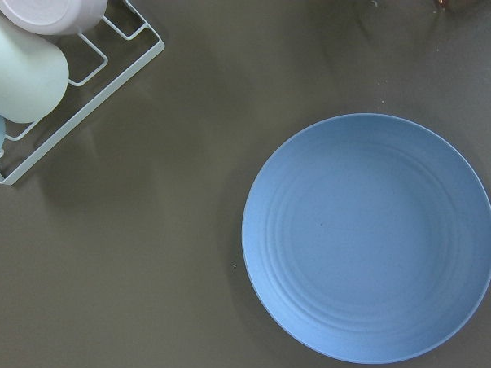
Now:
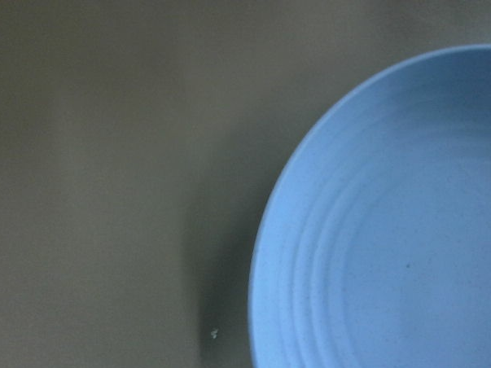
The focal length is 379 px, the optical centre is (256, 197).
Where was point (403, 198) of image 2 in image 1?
[317, 192]
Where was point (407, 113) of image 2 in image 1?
[312, 151]
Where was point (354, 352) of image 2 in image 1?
[299, 267]
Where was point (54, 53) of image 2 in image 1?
[148, 148]
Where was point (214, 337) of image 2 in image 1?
[234, 267]
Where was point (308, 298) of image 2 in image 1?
[274, 244]
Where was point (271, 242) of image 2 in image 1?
[251, 220]
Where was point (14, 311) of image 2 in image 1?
[148, 264]
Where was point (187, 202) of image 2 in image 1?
[216, 207]
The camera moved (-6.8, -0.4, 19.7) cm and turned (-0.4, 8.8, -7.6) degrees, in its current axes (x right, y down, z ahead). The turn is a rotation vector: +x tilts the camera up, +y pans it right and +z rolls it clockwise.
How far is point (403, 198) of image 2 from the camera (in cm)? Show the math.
Same point in image 1: (317, 192)
Lens distortion: small
Without the rotation = (317, 192) rotated by (0.4, -8.8, 7.6) degrees = (259, 194)
Parallax in x = 259 - 403 = -144 px
Pixels from centre = 259 - 256 = 3 px
Depth = (focal length * move right - pixels from centre * move ahead) / parallax = (379 * (-6.8) - 3 * 19.7) / (-144) = (-2577.2 - 59.1) / (-144) = -2636.3 / (-144) = 18.3 cm
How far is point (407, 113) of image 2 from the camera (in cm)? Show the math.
Same point in image 1: (312, 151)
Lens distortion: small
Without the rotation = (312, 151) rotated by (0.4, -8.8, 7.6) degrees = (259, 153)
Parallax in x = 259 - 407 = -148 px
Pixels from centre = 259 - 256 = 3 px
Depth = (focal length * move right - pixels from centre * move ahead) / parallax = (379 * (-6.8) - 3 * 19.7) / (-148) = (-2577.2 - 59.1) / (-148) = -2636.3 / (-148) = 17.8 cm
